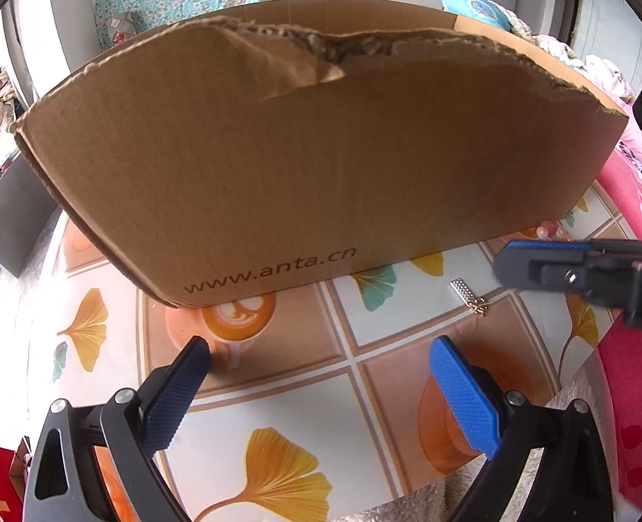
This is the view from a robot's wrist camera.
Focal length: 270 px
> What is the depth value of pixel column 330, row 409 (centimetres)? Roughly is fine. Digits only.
10
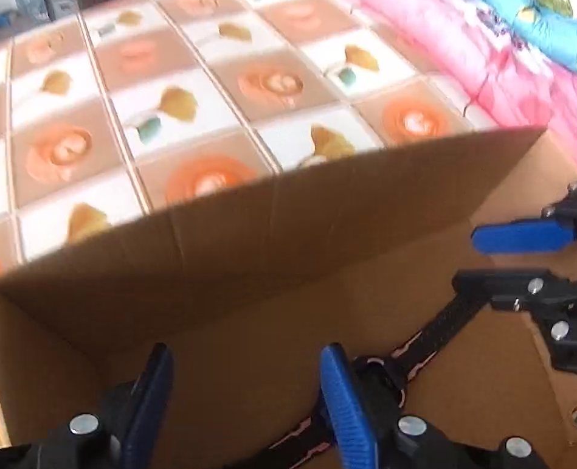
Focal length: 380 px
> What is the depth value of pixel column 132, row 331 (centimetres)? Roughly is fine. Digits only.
17
